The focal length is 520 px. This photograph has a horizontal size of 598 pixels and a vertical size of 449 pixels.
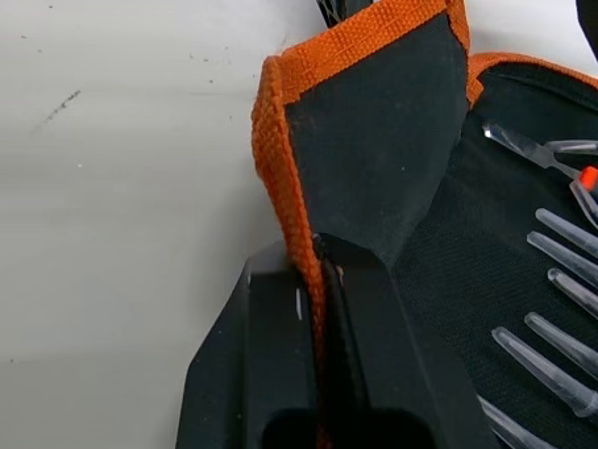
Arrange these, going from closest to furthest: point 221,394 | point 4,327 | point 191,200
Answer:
point 221,394 < point 4,327 < point 191,200

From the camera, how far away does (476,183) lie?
0.517 ft

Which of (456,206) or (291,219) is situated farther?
(456,206)

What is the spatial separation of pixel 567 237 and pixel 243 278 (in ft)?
0.386

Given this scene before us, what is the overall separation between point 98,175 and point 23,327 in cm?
4.6

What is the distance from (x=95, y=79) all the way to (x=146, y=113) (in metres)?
0.021

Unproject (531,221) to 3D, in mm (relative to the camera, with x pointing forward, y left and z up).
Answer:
(156, -67, 1)

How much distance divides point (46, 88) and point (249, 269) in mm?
110

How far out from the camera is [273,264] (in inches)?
3.01

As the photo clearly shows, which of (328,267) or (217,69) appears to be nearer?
(328,267)

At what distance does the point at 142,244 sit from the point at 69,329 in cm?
2.7

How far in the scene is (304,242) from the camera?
0.247 ft

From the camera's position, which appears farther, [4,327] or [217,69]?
[217,69]

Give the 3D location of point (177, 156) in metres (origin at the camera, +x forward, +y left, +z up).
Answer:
(0.146, 0.035, 0.020)

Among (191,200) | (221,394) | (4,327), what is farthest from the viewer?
(191,200)

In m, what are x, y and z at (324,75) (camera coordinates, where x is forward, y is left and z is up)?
(0.107, -0.005, 0.031)

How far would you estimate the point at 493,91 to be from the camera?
0.632ft

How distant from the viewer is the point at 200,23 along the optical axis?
185 mm

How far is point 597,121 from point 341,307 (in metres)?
0.173

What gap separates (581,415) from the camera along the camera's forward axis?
0.120 meters

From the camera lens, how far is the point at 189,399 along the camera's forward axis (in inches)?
2.46

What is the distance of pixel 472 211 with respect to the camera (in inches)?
5.87

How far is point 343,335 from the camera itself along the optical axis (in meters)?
0.065
